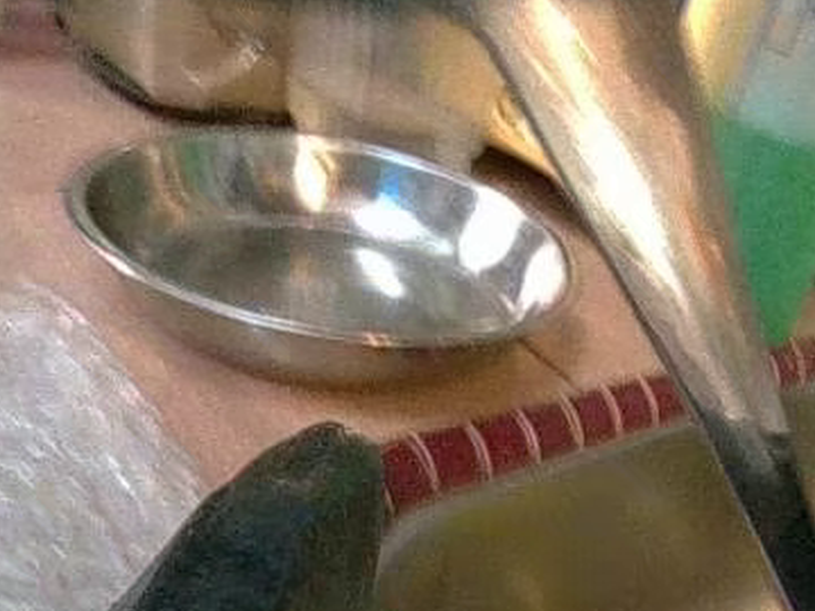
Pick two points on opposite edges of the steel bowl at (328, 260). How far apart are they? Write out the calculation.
Real size: about 14.7 cm
Edges: (73, 218), (562, 300)
Size in the image = sqrt((562 - 73)^2 + (300 - 218)^2) = 496 px
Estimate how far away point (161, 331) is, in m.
0.272
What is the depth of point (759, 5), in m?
0.321
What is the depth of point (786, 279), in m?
0.356
